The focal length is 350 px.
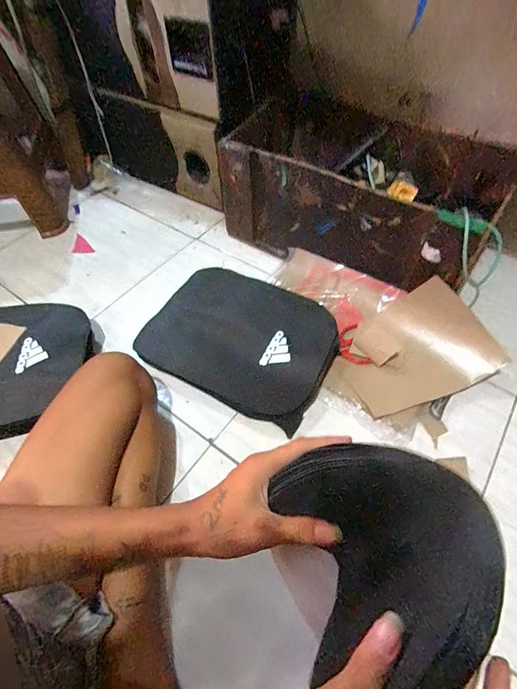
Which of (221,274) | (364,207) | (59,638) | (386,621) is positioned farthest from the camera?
(221,274)

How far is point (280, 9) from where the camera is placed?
802 millimetres

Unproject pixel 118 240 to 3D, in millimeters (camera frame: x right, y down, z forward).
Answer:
(-382, -283, 956)

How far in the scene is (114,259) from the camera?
35.77 inches

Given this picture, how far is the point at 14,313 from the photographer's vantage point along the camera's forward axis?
697mm

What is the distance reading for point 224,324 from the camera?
28.08 inches

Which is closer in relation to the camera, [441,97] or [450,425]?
[450,425]

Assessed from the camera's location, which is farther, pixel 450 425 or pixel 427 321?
pixel 427 321

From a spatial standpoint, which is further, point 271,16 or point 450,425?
point 271,16

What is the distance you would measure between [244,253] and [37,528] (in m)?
0.761

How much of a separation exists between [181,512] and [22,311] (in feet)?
1.979

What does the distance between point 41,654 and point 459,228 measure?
0.783m

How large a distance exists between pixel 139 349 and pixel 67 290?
0.321 m

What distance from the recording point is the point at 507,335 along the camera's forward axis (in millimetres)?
724

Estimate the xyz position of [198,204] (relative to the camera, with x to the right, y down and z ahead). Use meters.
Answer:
(-0.176, -0.411, 1.029)

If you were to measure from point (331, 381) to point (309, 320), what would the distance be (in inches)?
5.06

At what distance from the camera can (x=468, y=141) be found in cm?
78.0

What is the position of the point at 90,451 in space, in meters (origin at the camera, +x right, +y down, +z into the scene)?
(-0.231, 0.147, 0.481)

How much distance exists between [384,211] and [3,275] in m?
0.937

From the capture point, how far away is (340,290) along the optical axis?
77.4cm

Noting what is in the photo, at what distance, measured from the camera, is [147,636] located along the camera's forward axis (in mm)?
419

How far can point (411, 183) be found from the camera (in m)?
0.851

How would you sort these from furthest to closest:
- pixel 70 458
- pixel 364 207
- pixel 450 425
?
1. pixel 364 207
2. pixel 450 425
3. pixel 70 458
